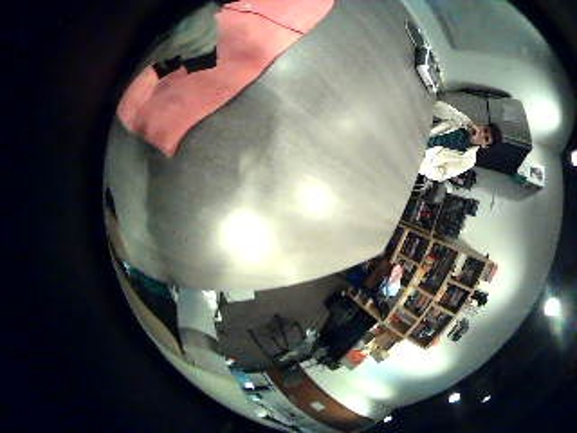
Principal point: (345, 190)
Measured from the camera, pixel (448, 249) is 1443mm away.
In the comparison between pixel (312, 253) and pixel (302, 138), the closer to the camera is pixel (302, 138).
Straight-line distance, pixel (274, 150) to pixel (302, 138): 42mm.
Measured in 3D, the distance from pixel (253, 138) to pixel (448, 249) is 2147mm.
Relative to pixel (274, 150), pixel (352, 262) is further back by 189mm.
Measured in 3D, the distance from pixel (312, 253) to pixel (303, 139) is 206mm.
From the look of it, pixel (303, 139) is 182mm from the camera.
